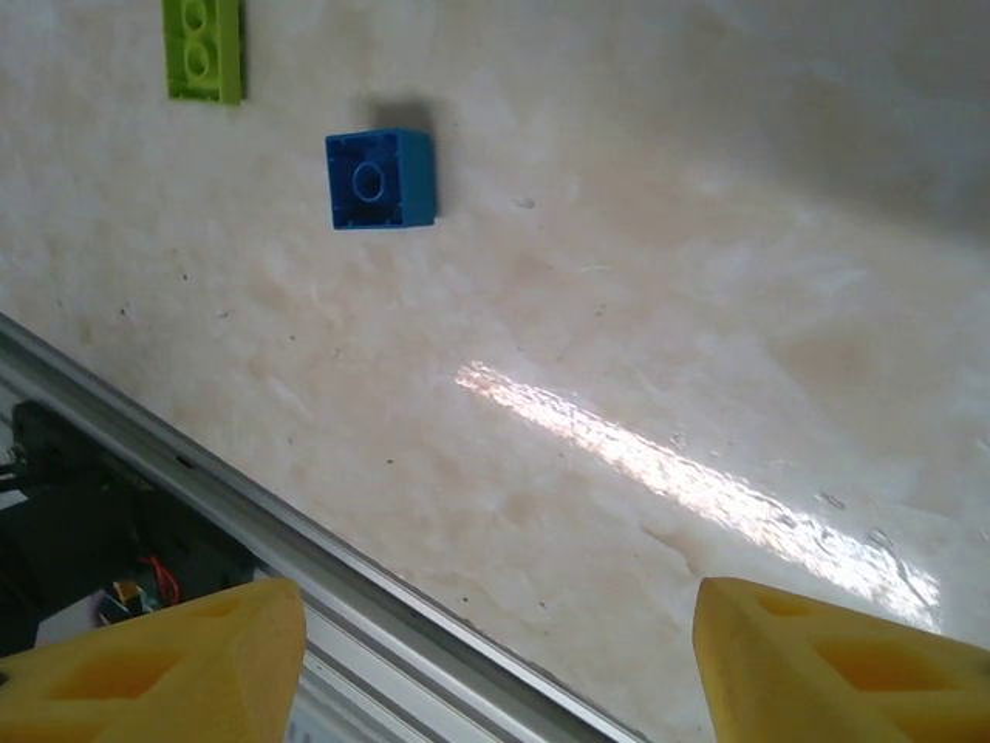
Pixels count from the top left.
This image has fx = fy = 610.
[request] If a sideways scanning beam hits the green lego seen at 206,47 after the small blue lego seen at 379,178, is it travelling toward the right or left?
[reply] left
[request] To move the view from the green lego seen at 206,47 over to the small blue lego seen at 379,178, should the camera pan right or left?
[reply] right
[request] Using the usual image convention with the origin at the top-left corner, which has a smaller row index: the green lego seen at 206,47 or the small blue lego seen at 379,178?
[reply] the green lego
